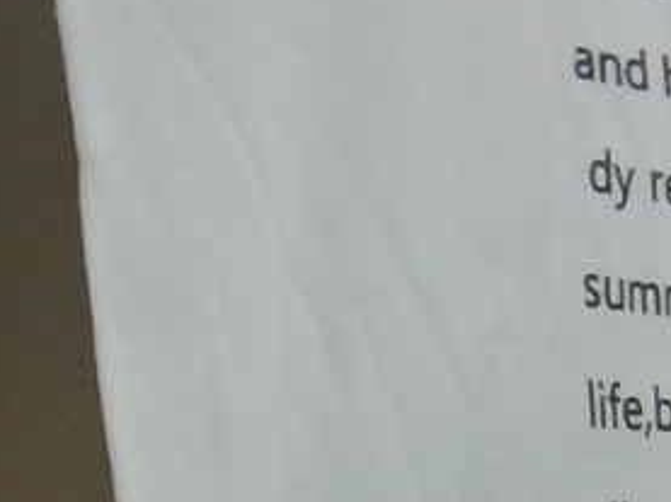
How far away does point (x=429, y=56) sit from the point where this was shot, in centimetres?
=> 21.3cm from the camera.
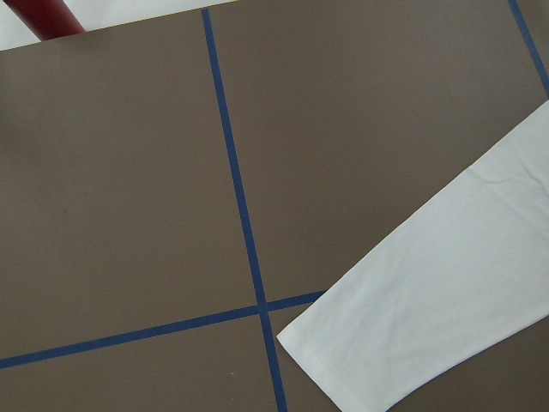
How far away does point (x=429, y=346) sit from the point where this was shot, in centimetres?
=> 42.5cm from the camera.
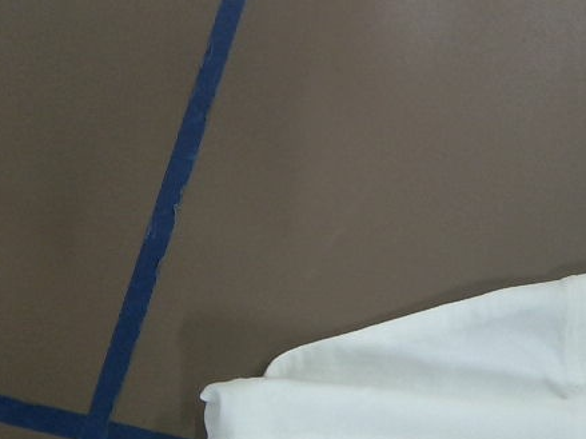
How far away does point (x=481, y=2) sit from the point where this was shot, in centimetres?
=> 28.5cm from the camera.
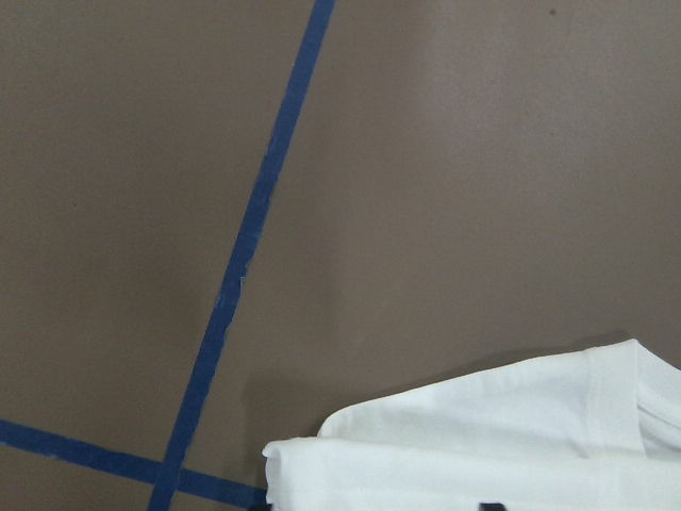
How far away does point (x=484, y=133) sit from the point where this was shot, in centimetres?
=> 25.6cm from the camera.
